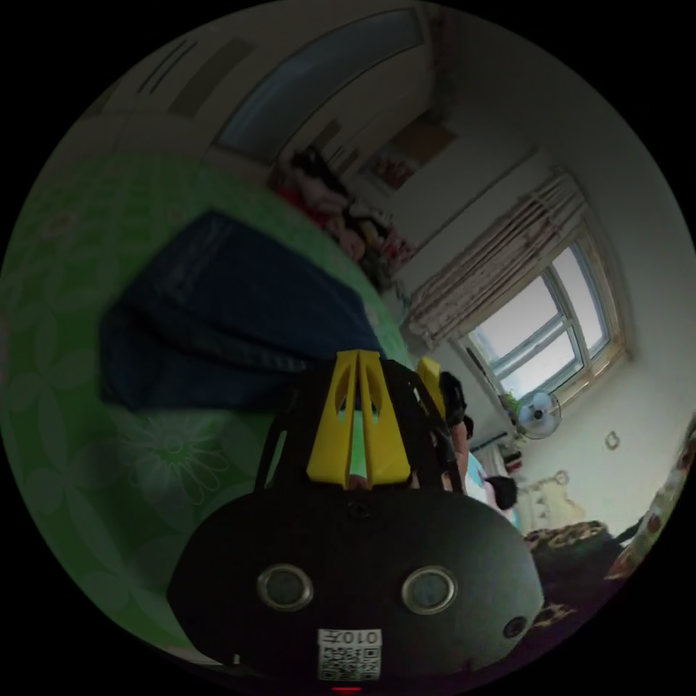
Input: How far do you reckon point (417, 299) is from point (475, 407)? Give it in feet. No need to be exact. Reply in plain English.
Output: Point (417, 299) and point (475, 407) are 6 ft apart.
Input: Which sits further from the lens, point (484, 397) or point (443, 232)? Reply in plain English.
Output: As for point (443, 232) and point (484, 397), the farther away is point (484, 397).
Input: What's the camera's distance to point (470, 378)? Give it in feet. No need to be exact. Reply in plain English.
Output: Measured from the camera, point (470, 378) is 9 ft away.
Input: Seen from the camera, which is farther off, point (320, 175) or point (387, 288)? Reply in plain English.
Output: Comparing how far point (320, 175) and point (387, 288) are from the camera, the farther is point (387, 288).
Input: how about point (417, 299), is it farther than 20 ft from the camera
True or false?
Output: False.
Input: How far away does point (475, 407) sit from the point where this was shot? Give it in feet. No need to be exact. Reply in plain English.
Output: From where the picture was taken, point (475, 407) is about 9 ft away.
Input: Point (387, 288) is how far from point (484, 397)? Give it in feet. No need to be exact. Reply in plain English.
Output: In the real scene, point (484, 397) and point (387, 288) are separated by 7 ft, point to point.
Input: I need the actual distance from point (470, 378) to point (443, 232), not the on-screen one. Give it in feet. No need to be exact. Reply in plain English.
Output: In the real scene, point (470, 378) and point (443, 232) are separated by 7 ft, point to point.
